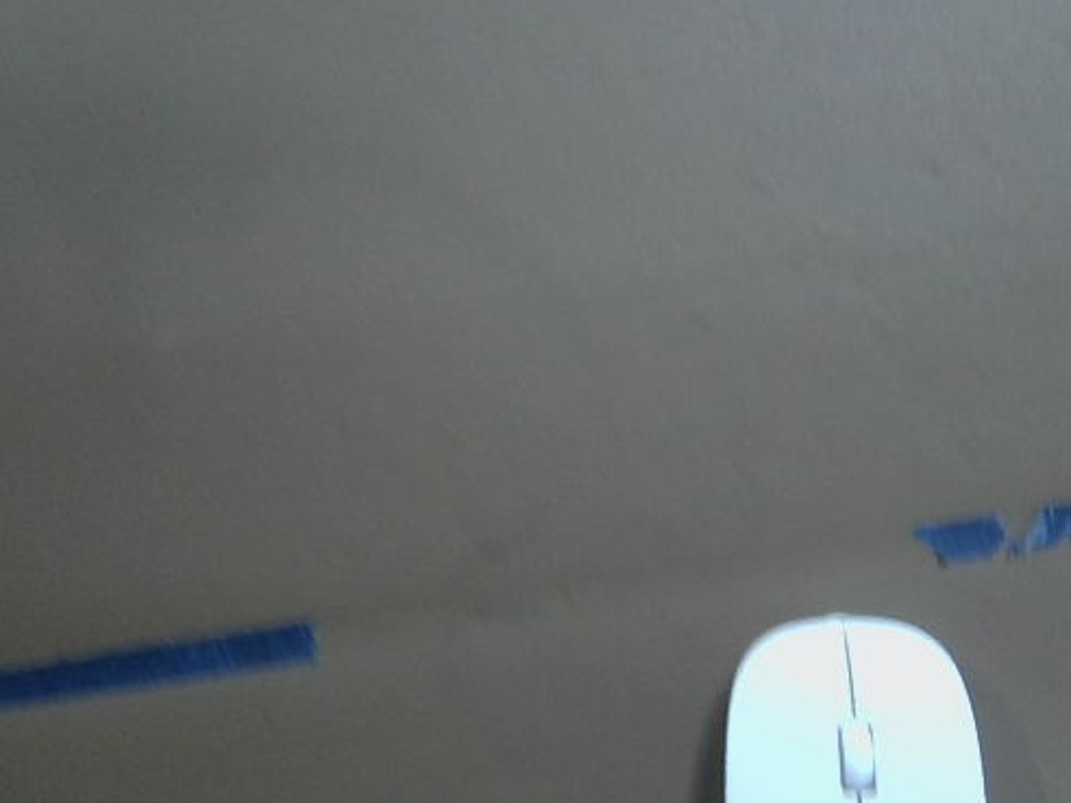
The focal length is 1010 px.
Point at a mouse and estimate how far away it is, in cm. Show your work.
Pixel: (852, 749)
Endpoints: (725, 747), (978, 747)
Size in pixels = 978 - 725 = 253 px
Real size ≈ 5.6 cm
Distance from the camera = focal length · real size / size in pixels = 1010 · 5.6 / 253 = 22.4 cm
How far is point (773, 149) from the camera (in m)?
0.24
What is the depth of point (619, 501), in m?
0.24
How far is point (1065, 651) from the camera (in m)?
0.24
